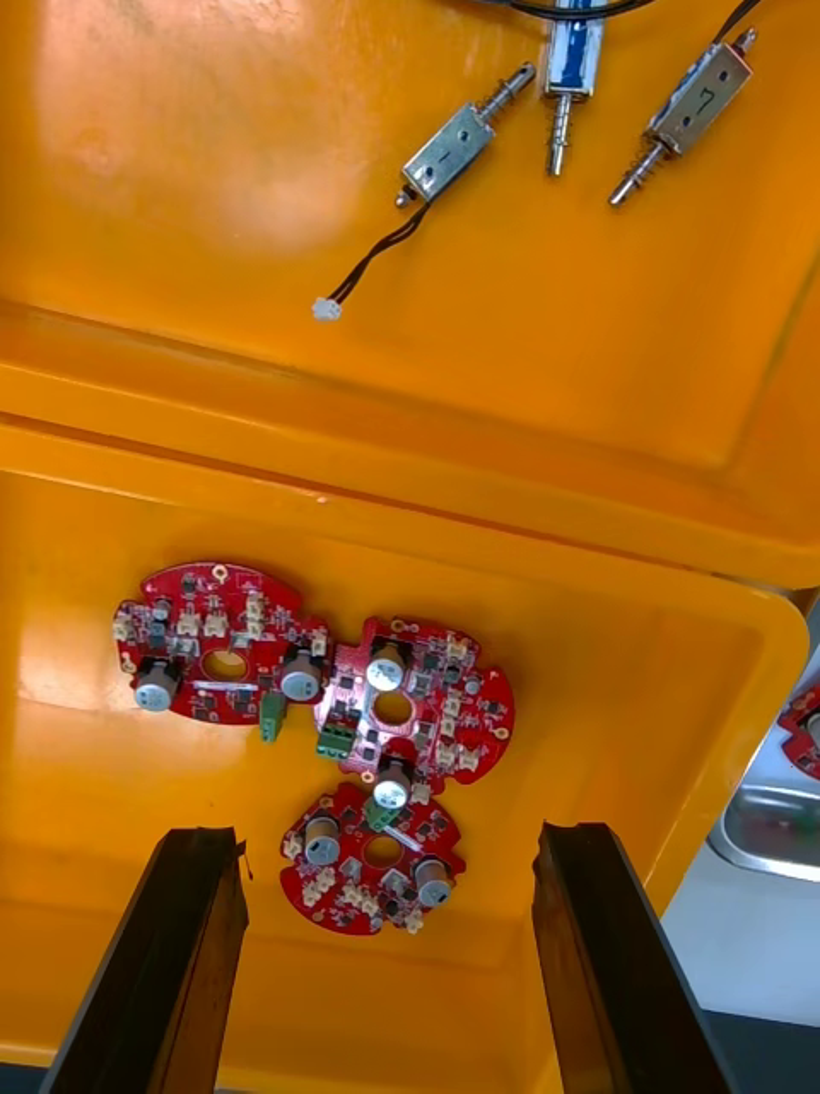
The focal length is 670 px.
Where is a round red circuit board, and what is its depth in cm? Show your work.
Location: (195, 612)
Edge pixels: (117, 643), (330, 643)
Apparent span = 330 - 117 = 213 px
True span ≈ 9.2 cm
Distance = focal length · true span / apparent span = 670 · 9.2 / 213 = 28.9 cm
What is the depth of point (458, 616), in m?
0.292
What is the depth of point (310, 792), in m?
0.330
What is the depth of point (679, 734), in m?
0.266
